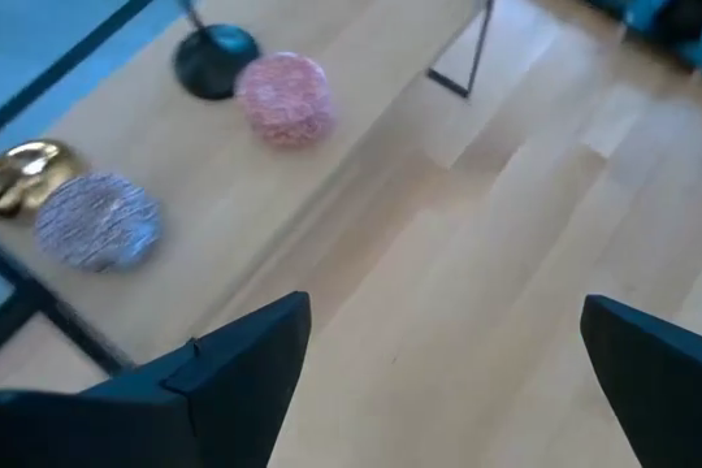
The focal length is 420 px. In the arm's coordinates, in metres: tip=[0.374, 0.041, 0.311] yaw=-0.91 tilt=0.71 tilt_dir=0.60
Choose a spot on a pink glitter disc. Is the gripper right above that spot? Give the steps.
Pink glitter disc: pixel (281, 92)
Spot straight below the gripper: (402, 373)
Gap right in the image ≈ -0.089 m
Gap up in the image ≈ 0.169 m
Image right, in the arm's axes = (cos(yaw), sin(yaw)) = (cos(-0.91), sin(-0.91)) = (0.614, -0.790)
Image up, in the arm's axes = (-sin(yaw), cos(yaw)) = (0.790, 0.614)
Move = gap right * image right + gap up * image up = -0.089 * (0.614, -0.790) + 0.169 * (0.790, 0.614) = (0.079, 0.174) m
Goal = tip + move = (0.374, 0.041) + (0.079, 0.174) = (0.453, 0.215) m
Length of the move = sqrt(0.079^2 + 0.174^2) = 0.191 m
Lined up (within 0.02 m)? 0.191 >= 0.02, so no
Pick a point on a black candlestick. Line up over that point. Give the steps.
Black candlestick: pixel (217, 50)
Spot straight below the gripper: (402, 373)
Gap right in the image ≈ -0.146 m
Gap up in the image ≈ 0.223 m
Image right, in the arm's axes = (cos(yaw), sin(yaw)) = (cos(-0.91), sin(-0.91)) = (0.614, -0.790)
Image up, in the arm's axes = (-sin(yaw), cos(yaw)) = (0.790, 0.614)
Move = gap right * image right + gap up * image up = -0.146 * (0.614, -0.790) + 0.223 * (0.790, 0.614) = (0.087, 0.252) m
Goal = tip + move = (0.374, 0.041) + (0.087, 0.252) = (0.461, 0.293) m
Length of the move = sqrt(0.087^2 + 0.252^2) = 0.267 m
Lined up before moving (within 0.02 m)? 0.267 >= 0.02, so no
